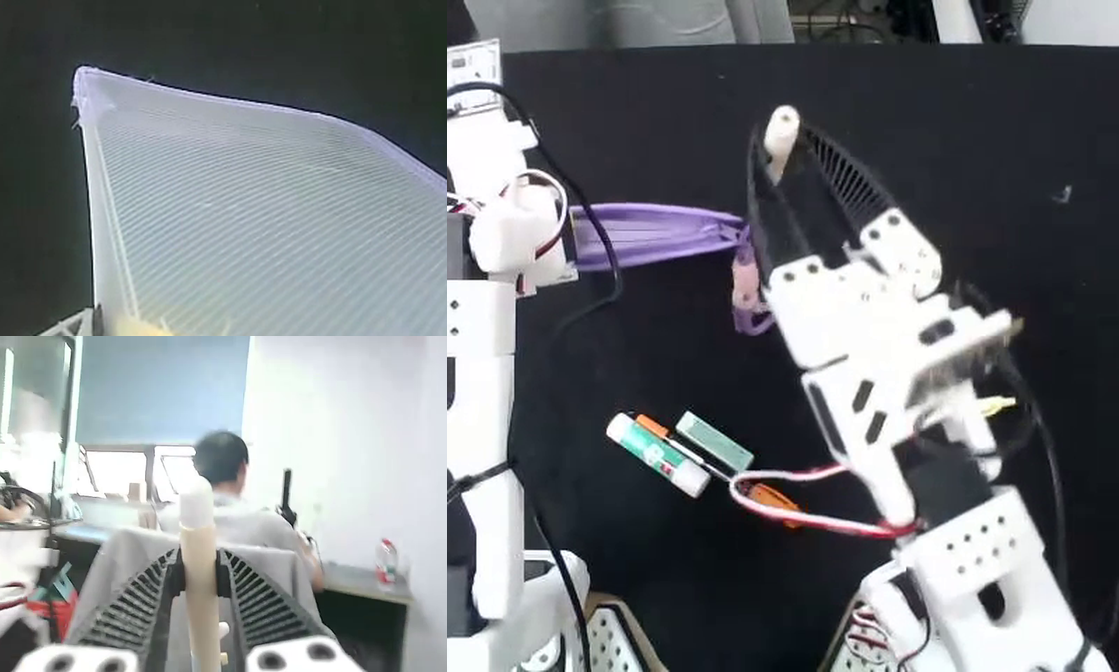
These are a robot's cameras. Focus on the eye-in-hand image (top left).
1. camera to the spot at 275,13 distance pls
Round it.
roughly 31 cm
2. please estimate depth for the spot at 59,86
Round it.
roughly 28 cm
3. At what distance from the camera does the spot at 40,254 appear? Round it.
roughly 27 cm
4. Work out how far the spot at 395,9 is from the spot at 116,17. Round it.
roughly 13 cm
